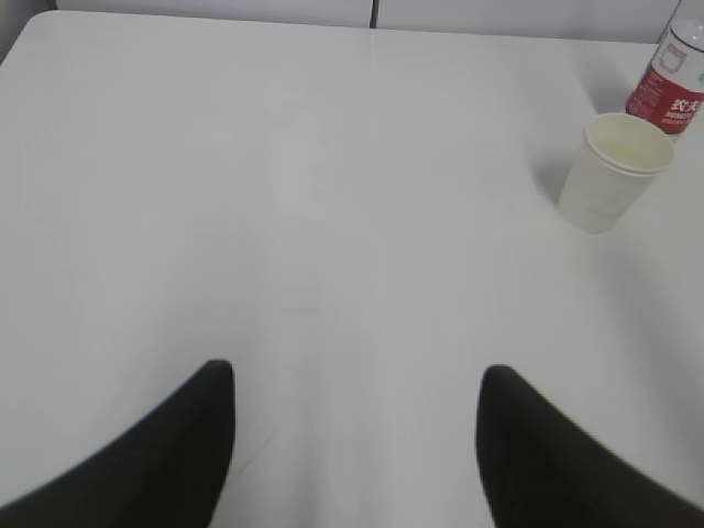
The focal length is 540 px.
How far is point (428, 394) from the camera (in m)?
0.358
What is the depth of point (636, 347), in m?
0.402
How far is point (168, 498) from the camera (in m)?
0.082
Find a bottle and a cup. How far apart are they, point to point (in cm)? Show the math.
Bottle: pixel (668, 96), depth ≈ 50.2 cm
Cup: pixel (627, 151), depth ≈ 43.5 cm
Gap in the image plane ≈ 9.4 cm
Depth gap = 50.2 − 43.5 = 6.7 cm
Straight-line distance = √(gap in the image plane² + depth gap²) = √(9.4² + 6.7²) = 11.5 cm
